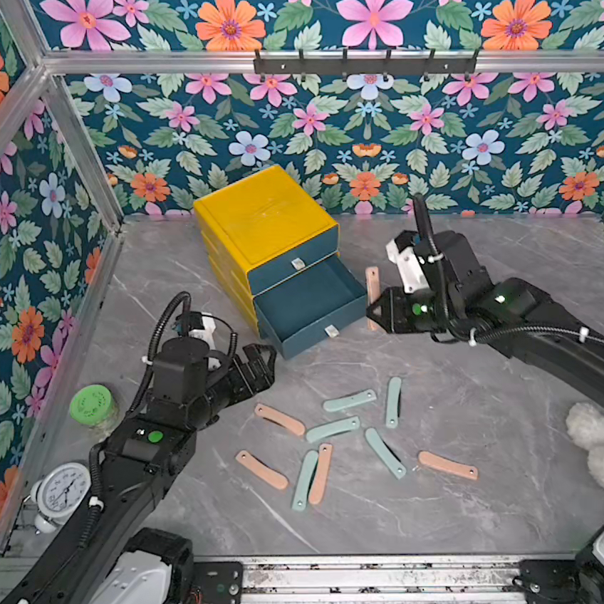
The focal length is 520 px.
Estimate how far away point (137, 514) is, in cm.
53.2
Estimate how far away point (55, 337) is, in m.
1.036
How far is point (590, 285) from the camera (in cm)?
109.4
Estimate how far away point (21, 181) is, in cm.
93.1
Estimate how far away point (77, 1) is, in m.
0.870
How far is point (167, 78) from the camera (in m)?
0.993
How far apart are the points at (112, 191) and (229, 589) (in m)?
0.861
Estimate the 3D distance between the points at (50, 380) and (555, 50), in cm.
113.5
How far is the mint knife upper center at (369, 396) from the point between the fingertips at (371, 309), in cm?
20.7
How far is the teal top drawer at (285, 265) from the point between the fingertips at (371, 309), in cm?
17.2
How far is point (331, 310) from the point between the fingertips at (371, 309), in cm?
9.6
